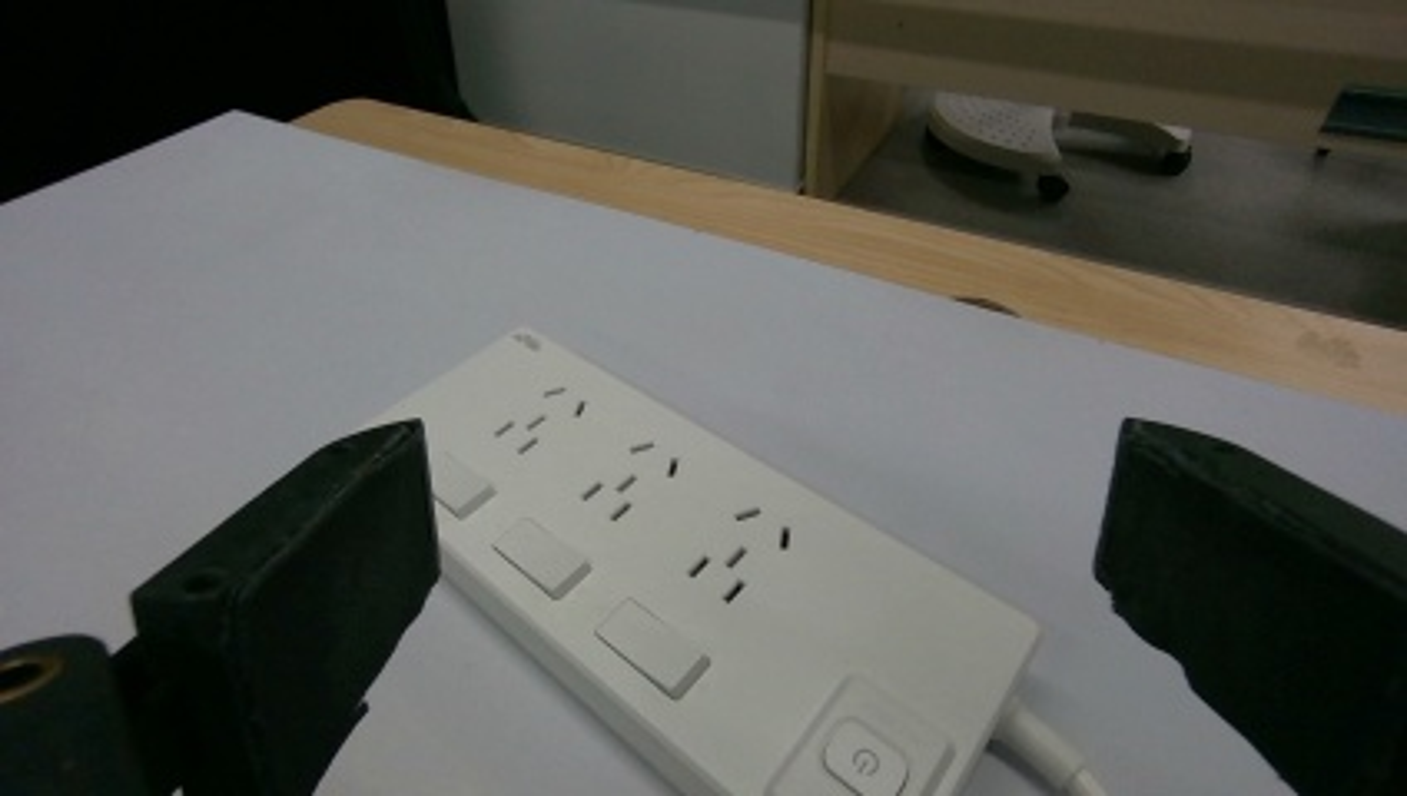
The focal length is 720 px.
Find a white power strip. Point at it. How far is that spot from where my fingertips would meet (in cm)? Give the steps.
Where the fingertips would meet: pixel (759, 439), depth ≈ 11.2 cm
White power strip: pixel (798, 664), depth ≈ 18.2 cm
Ahead = object depth − fingertip depth = 18.2 − 11.2 = 7.0 cm
Right of the fingertips ≈ 1.5 cm
Down from the fingertips ≈ 6.1 cm
Straight-line distance = √(ahead² + right² + down²) = √(7.0² + 1.5² + 6.1²) = 9.4 cm
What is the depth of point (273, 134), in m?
0.505
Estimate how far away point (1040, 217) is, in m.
1.543
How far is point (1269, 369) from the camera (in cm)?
31.8
